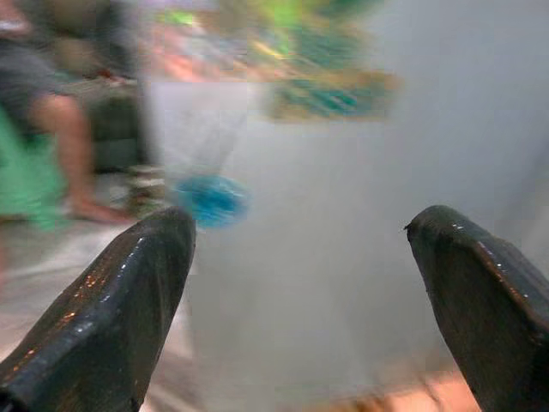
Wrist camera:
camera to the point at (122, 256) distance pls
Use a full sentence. The point at (122, 256) lies at roughly 6.8 cm from the camera.
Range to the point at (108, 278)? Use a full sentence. From the lens, the point at (108, 278) is about 6.4 cm away.
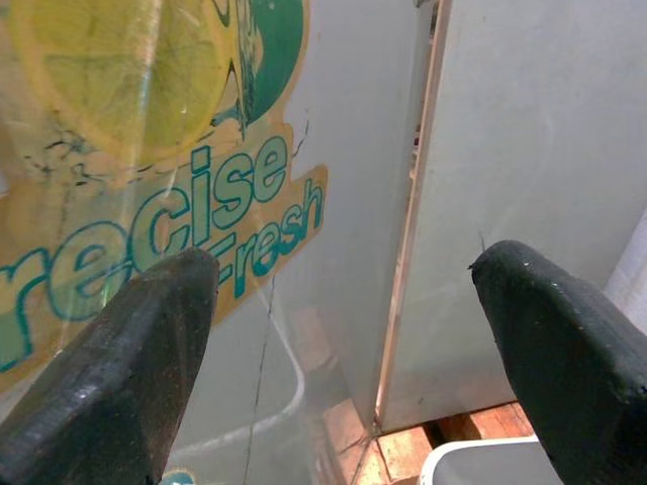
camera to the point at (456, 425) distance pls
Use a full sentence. The point at (456, 425) lies at roughly 78.1 cm from the camera.
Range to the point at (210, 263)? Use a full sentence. From the lens, the point at (210, 263) is about 9.7 cm away.
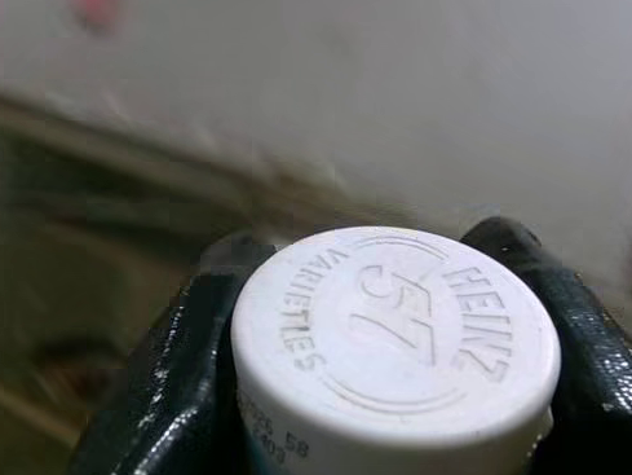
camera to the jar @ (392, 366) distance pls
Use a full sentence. The jar @ (392, 366) lies at roughly 5.8 cm from the camera.
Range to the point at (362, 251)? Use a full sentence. From the lens, the point at (362, 251) is about 7.2 cm away.
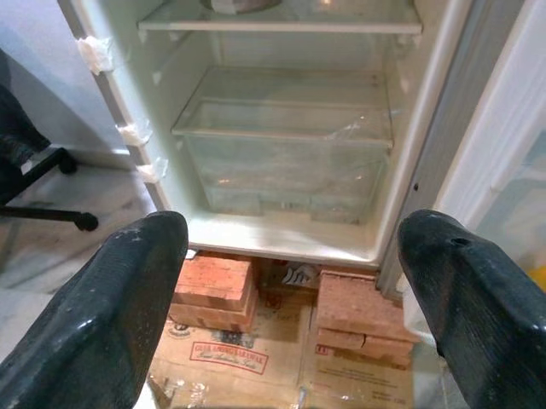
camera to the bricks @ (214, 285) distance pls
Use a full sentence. The bricks @ (214, 285) lies at roughly 69.1 cm from the camera.
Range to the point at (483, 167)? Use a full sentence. From the lens, the point at (483, 167) is about 30.9 cm away.
